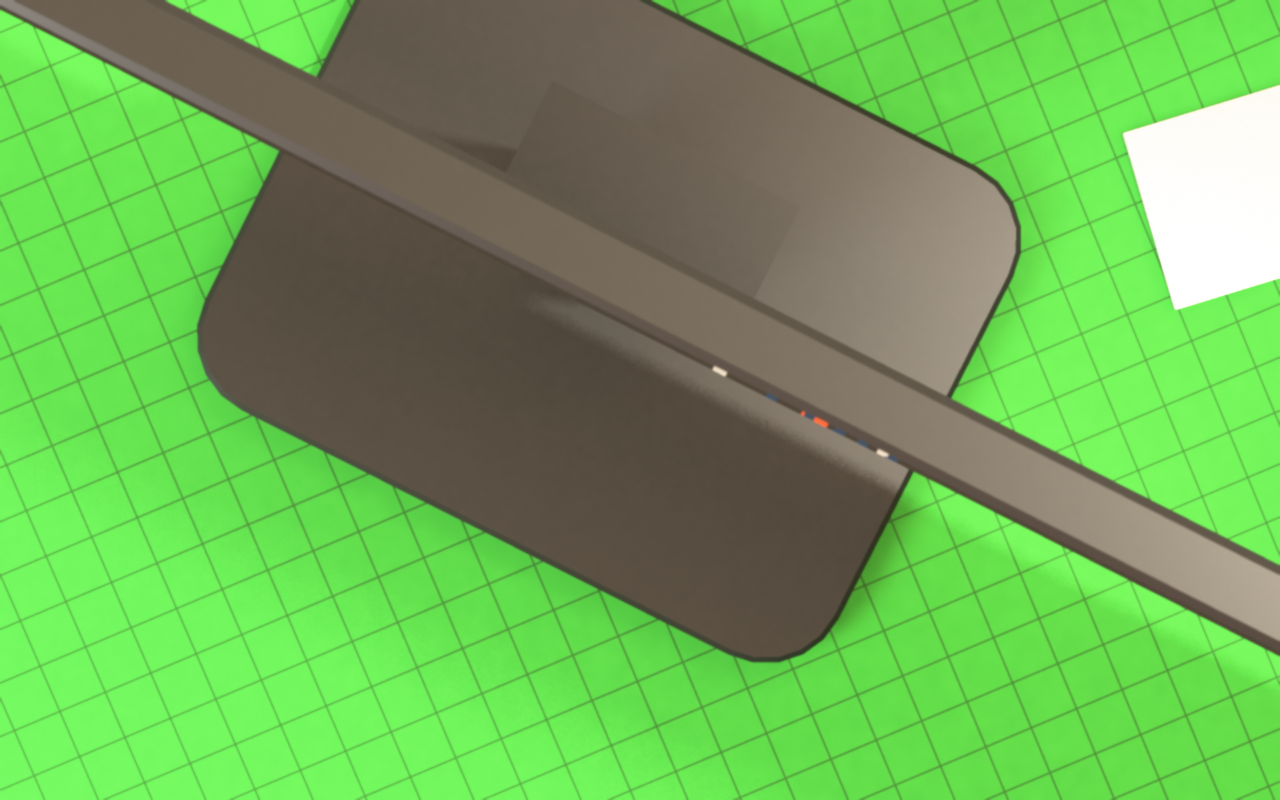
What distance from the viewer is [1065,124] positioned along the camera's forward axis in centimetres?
76.1

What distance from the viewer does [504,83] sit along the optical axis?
749mm

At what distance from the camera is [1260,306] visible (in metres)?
0.764

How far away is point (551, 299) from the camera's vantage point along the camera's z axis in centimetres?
75.2

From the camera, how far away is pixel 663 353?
2.470 ft

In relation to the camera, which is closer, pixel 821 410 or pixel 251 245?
pixel 821 410

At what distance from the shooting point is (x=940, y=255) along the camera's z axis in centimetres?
75.3

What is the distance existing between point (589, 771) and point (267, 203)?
0.204m

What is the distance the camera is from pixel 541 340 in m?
0.752

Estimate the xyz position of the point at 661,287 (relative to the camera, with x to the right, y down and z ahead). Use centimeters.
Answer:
(0.2, -1.1, 24.8)

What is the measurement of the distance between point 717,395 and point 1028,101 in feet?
0.440

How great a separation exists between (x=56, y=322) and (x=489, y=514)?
0.486 feet

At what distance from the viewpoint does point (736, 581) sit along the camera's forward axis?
756 mm

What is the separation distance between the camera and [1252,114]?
29.91 inches

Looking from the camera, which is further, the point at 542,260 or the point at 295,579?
the point at 295,579

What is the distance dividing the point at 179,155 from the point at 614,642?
204 millimetres

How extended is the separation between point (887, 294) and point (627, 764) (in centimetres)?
16.9

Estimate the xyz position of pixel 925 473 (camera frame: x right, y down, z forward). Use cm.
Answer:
(3.0, 0.8, 25.8)

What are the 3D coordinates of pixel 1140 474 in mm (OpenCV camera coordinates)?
(157, 23, 766)

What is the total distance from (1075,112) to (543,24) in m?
0.168
